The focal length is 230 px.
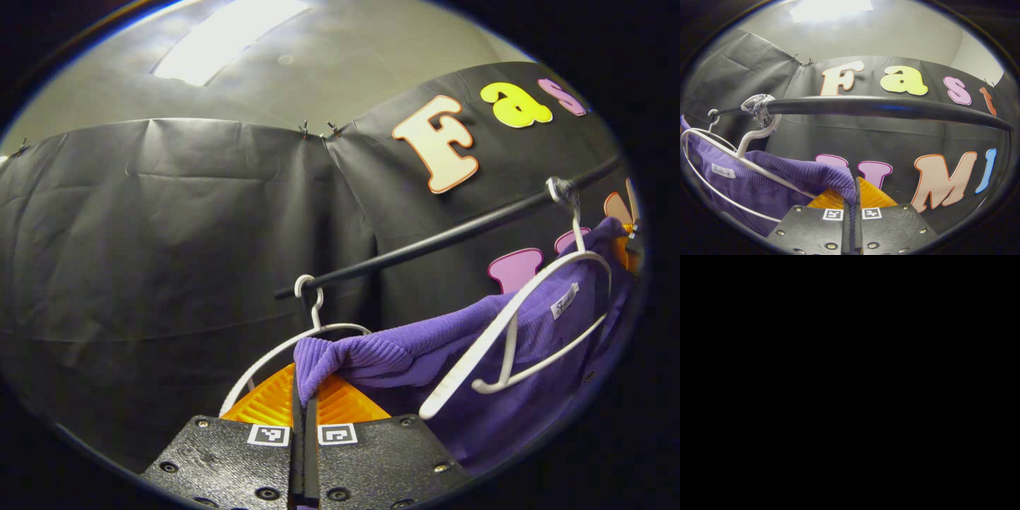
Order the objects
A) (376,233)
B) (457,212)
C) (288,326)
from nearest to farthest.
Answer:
(288,326)
(457,212)
(376,233)

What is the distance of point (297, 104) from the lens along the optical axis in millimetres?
790

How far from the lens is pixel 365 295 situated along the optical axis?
0.619 m

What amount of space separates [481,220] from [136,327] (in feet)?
1.590

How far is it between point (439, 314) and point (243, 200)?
613 mm

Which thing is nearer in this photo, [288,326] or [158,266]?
[158,266]

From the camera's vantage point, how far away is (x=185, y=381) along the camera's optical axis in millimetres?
244

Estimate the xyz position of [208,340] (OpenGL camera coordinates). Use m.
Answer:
(-0.211, -0.161, -0.305)

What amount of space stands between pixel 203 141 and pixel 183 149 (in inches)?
2.81

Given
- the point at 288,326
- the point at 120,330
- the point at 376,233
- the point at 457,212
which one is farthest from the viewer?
the point at 376,233

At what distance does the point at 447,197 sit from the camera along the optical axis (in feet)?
1.869

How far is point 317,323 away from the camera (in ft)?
1.016

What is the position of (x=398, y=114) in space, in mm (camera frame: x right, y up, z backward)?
(235, 571, -656)

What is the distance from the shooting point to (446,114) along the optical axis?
0.514 m

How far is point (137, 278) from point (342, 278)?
32.6 cm

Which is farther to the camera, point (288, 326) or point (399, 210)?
point (399, 210)

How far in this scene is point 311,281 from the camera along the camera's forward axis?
12.44 inches

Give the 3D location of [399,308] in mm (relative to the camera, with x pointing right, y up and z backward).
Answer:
(183, -179, -649)

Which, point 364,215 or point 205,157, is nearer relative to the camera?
point 205,157

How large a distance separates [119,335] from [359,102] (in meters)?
1.218

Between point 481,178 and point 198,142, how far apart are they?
0.749 metres

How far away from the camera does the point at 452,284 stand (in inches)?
22.45

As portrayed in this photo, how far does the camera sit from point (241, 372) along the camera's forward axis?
12.45 inches
